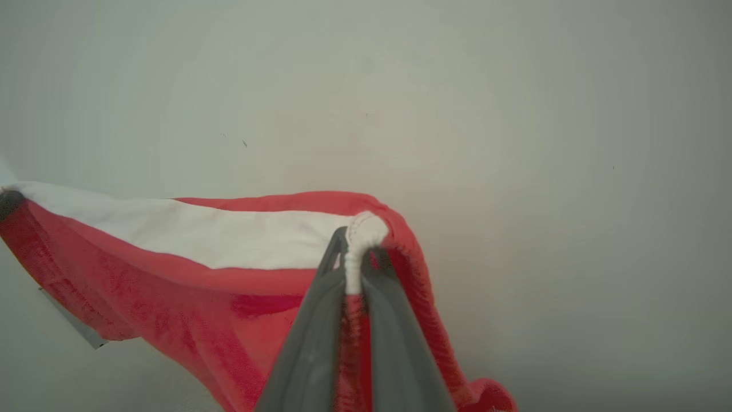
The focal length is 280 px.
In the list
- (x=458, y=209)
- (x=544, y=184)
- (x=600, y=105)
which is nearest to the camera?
(x=600, y=105)

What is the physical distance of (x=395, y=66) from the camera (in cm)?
25.8

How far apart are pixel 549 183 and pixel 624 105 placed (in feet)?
0.240

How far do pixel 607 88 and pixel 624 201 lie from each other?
89mm

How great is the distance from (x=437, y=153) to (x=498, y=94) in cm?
7.2

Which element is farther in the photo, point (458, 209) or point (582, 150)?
point (458, 209)

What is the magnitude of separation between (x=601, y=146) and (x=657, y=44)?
71mm

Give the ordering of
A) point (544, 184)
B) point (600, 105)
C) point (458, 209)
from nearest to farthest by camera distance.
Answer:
point (600, 105)
point (544, 184)
point (458, 209)

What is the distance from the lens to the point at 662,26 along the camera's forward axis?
17.0 centimetres

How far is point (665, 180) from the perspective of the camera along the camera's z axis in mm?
202

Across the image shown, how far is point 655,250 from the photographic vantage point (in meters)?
0.223

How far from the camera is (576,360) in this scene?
0.308 m

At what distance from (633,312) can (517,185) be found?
16.1 cm

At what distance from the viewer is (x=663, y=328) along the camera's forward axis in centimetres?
24.3

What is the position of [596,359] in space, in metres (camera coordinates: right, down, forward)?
(0.245, 0.141, 0.288)

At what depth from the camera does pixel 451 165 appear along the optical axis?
27.6cm

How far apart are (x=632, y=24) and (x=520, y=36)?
7.0 centimetres

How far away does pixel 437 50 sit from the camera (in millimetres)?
236

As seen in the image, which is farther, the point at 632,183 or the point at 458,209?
the point at 458,209

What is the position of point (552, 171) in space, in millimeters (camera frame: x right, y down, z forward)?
(157, -46, 235)

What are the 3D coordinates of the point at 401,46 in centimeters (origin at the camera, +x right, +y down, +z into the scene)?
(3.2, -15.9, 24.8)

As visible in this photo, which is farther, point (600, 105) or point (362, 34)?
point (362, 34)

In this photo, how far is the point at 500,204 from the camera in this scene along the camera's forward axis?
0.874ft
